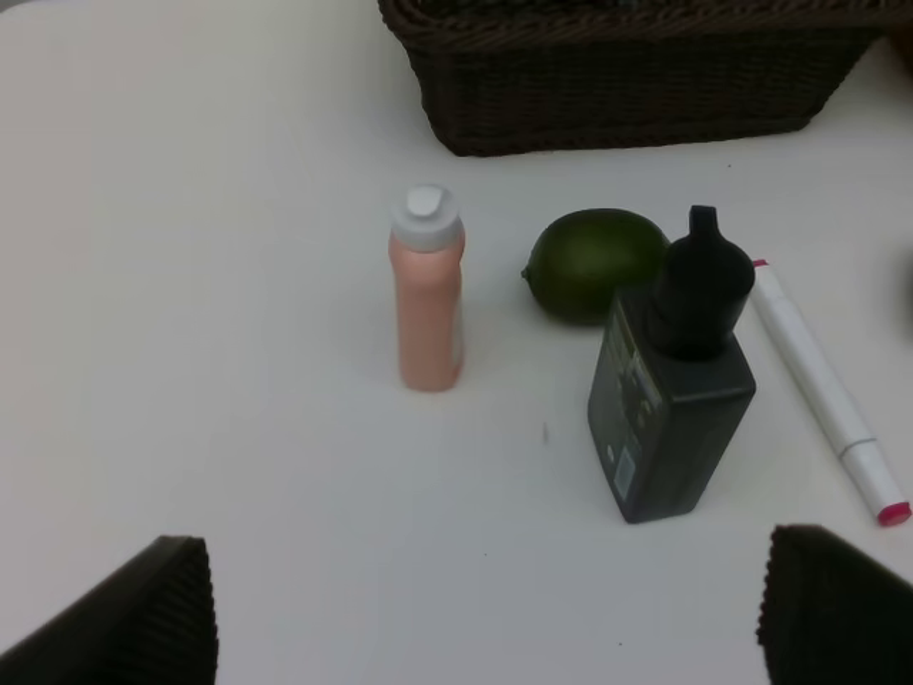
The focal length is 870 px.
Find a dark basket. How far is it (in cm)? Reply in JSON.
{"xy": [626, 72], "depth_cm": 48.8}
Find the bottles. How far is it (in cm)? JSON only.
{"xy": [428, 307], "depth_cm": 38.1}
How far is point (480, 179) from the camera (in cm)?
53.4
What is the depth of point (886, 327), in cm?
46.7
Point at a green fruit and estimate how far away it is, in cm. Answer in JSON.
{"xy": [591, 264], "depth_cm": 43.1}
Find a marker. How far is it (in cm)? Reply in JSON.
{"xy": [828, 393], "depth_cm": 42.5}
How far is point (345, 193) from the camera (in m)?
0.524
